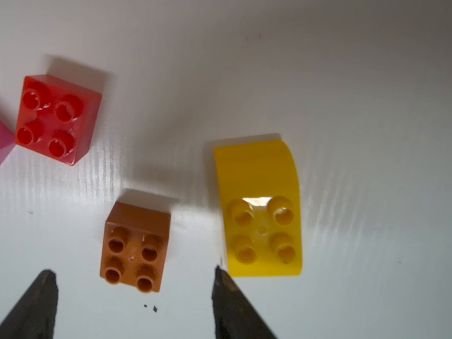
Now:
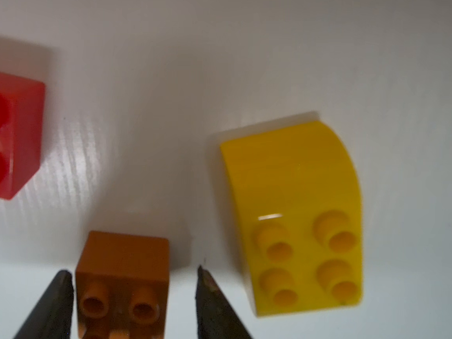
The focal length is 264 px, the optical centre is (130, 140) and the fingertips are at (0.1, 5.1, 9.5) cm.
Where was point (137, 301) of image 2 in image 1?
[145, 246]
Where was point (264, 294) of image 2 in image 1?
[233, 252]
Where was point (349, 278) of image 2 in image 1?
[290, 244]
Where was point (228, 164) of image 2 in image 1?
[217, 162]
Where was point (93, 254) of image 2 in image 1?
[119, 211]
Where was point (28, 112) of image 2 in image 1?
[90, 111]
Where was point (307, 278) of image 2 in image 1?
[263, 244]
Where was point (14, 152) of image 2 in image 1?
[79, 135]
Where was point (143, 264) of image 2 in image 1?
[152, 224]
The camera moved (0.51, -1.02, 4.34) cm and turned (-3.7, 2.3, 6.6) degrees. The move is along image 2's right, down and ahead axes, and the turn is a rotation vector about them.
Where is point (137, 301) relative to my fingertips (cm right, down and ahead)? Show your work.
In image 1: (145, 246)
Lens distortion: small
Corrected for the turn = (145, 246) rotated by (3.7, -2.3, -6.6) degrees = (145, 225)
Shift in y = 225 - 301 = -76 px
Pixels from centre = 225 - 140 = 85 px
Depth = (focal length * move down - pixels from centre * move ahead) / shift = (264 * (-1.02) - 85 * 4.34) / (-76) = (-269.28 - 368.9) / (-76) = -638.18 / (-76) = 8.4 cm
Right of the camera ≈ 0.2 cm
Down from the camera ≈ 4.8 cm
Offset = (right, down, depth) - fingertips = (0.2, 4.8, 8.4) - (0.1, 5.1, 9.5) = (0.1, -0.3, -1.1) cm
Is that point where the fingertips would close? yes
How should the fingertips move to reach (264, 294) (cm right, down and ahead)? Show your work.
In image 1: (233, 252)
Lens distortion: small
Corrected for the turn = (233, 252) rotated by (3.7, -2.3, -6.6) degrees = (229, 220)
Shift in y = 220 - 294 = -74 px
Pixels from centre = 220 - 140 = 80 px
Depth = (focal length * move down - pixels from centre * move ahead) / shift = (264 * (-1.02) - 80 * 4.34) / (-74) = (-269.28 - 347.2) / (-74) = -616.48 / (-74) = 8.3 cm
Right of the camera ≈ 4.2 cm
Down from the camera ≈ 4.6 cm
Offset = (right, down, depth) - fingertips = (4.2, 4.6, 8.3) - (0.1, 5.1, 9.5) = (4.1, -0.5, -1.2) cm
Is that point where the fingertips would close? maybe
